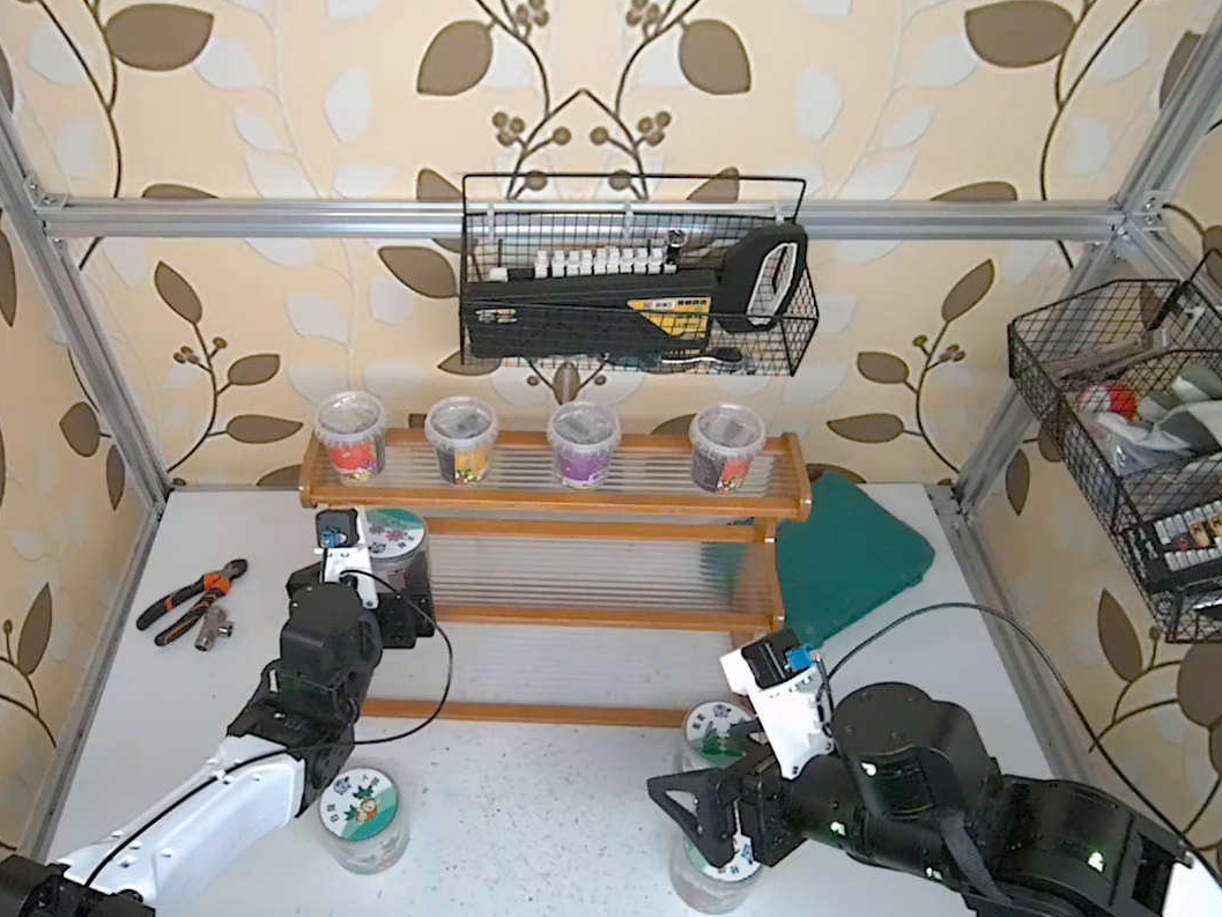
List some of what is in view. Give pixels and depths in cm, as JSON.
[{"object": "orange black pliers", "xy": [201, 601], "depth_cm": 109.8}, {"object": "black yellow tool in basket", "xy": [664, 303], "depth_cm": 82.6}, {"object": "green plastic tool case", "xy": [838, 567], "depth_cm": 76.8}]
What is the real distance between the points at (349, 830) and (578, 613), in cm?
31.9
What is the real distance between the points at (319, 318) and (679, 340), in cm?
45.5
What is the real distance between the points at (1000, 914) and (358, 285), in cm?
89.0
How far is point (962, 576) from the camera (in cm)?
113.1
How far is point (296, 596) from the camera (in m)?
0.659
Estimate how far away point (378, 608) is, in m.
0.762
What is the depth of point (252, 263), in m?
0.995
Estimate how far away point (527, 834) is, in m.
0.909
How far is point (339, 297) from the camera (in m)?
1.021
